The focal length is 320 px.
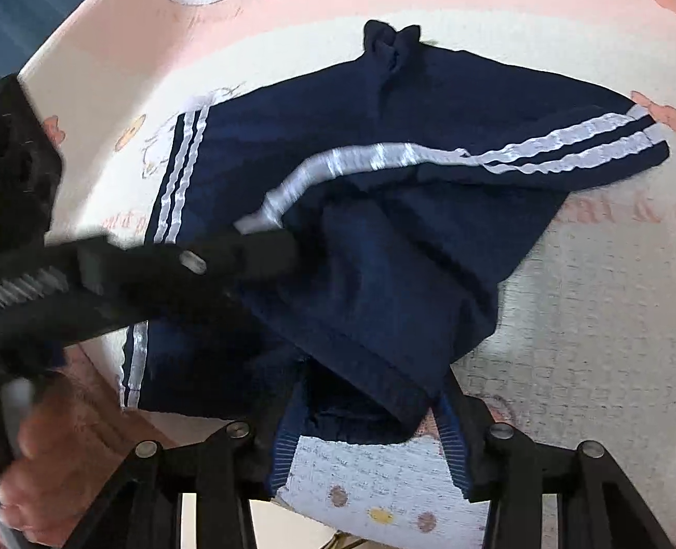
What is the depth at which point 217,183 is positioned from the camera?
8.22 inches

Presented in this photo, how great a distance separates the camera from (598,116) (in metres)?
0.13

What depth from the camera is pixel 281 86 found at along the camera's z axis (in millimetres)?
222

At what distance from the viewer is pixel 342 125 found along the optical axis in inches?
7.31

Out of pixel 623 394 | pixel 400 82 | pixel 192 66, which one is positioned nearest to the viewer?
pixel 623 394

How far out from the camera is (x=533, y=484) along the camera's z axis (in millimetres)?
51

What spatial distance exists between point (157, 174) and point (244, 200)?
172 mm

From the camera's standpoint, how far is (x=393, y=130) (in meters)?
0.17

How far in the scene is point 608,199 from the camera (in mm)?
124

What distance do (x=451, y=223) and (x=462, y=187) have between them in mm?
23

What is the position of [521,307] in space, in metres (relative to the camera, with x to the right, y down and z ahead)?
(0.083, 0.014, 0.127)

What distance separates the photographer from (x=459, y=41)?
8.14 inches

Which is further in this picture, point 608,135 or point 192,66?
point 192,66

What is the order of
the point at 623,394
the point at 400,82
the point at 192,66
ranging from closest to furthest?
1. the point at 623,394
2. the point at 400,82
3. the point at 192,66

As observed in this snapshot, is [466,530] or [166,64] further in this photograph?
[166,64]

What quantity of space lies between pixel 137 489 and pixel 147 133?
43.7cm

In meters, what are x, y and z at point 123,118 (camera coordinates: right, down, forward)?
(-0.348, -0.254, 0.381)

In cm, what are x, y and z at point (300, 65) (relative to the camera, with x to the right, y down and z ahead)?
(-4.0, -20.2, 26.0)

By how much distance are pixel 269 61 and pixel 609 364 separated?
1.269 ft

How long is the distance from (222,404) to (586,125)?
26.7cm

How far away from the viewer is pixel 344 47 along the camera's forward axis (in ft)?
0.82

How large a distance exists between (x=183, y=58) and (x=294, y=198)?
49.8 cm
